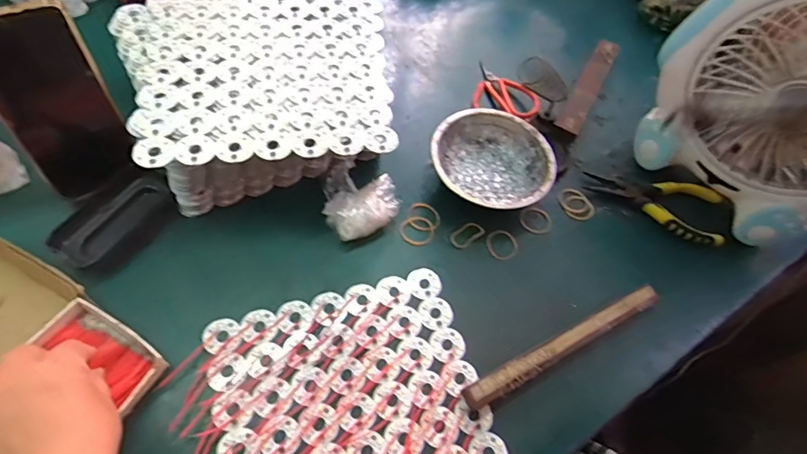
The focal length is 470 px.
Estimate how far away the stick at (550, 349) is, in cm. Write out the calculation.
Edge pixels: (466, 403), (653, 290)
Real size across the view ≈ 19.5 cm
Size in pixels = √((653 − 466)² + (403 − 290)²) = 218 px
Depth = focal length × real size ÷ size in pixels = 470 × 19.5 ÷ 218 = 42.0 cm
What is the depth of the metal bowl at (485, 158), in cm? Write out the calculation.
Edge pixels: (431, 158), (555, 158)
Real size across the view ≈ 13.2 cm
Size in pixels = 555 − 431 = 124 px
Depth = focal length × real size ÷ size in pixels = 470 × 13.2 ÷ 124 = 50.0 cm
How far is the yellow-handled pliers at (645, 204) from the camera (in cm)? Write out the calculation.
Edge pixels: (583, 172), (725, 200)
Real size across the view ≈ 15.6 cm
Size in pixels = √((725 − 583)² + (200 − 172)²) = 145 px
Depth = focal length × real size ÷ size in pixels = 470 × 15.6 ÷ 145 = 50.6 cm
